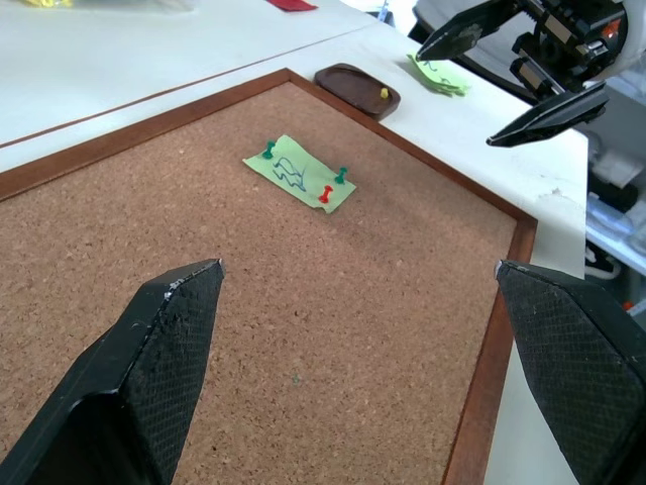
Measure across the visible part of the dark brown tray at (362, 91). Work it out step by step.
Real size ≈ 9.6 cm
Endpoints: (323, 68), (394, 110)
Size in pixels = sqrt((394 - 323)^2 + (110 - 68)^2) = 82 px
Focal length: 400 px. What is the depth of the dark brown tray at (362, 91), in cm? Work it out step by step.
Depth = focal length * real size / size in pixels = 400 * 9.6 / 82 = 46.8 cm
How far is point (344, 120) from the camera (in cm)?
38.8
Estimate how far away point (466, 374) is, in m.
0.23
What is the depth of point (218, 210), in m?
0.25
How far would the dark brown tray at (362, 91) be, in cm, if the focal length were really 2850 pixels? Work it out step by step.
Depth = focal length * real size / size in pixels = 2850 * 9.6 / 82 = 333.7 cm
